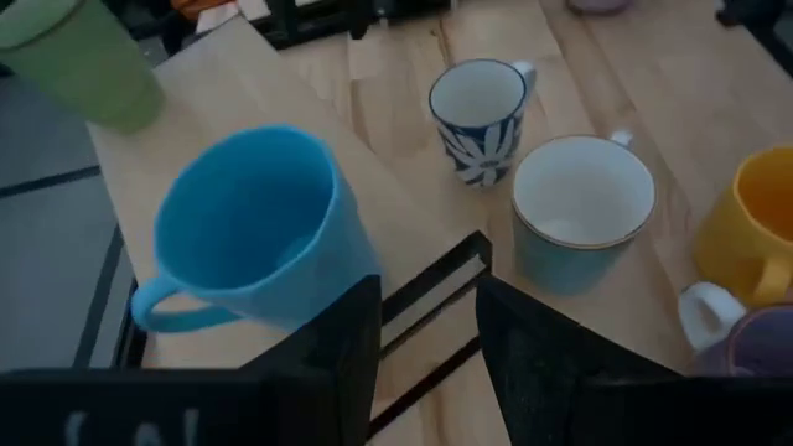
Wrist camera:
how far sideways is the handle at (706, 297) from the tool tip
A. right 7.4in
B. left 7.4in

A

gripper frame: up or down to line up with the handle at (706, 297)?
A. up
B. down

B

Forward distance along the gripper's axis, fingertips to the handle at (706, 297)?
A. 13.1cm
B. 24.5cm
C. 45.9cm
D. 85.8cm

A

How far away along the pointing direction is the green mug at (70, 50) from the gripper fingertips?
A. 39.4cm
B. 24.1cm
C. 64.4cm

B

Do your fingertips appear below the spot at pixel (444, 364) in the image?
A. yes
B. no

B

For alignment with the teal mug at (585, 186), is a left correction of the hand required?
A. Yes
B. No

B

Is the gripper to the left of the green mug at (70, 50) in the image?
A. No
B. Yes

A

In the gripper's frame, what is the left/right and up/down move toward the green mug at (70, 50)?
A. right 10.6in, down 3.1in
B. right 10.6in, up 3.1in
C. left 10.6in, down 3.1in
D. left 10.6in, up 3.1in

D

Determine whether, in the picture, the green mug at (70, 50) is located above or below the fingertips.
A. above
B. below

A

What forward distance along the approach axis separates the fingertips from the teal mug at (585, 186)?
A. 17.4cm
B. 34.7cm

A

